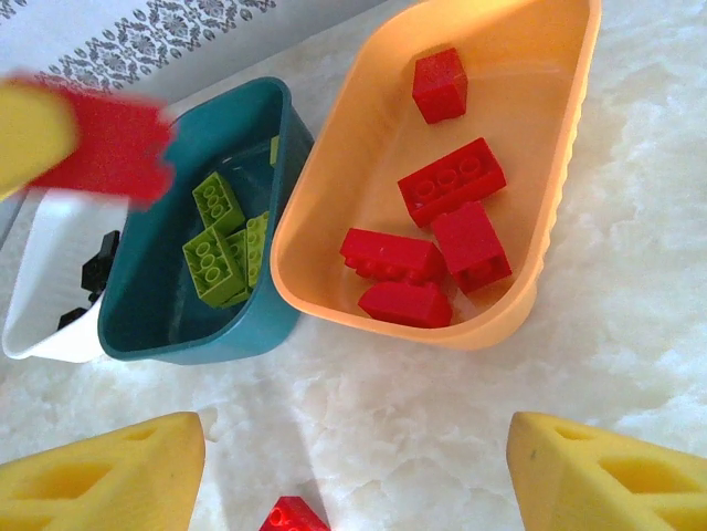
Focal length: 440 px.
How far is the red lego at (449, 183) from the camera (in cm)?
27.9
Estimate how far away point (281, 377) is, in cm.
31.4
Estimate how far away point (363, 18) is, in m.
0.46
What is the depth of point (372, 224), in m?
0.33
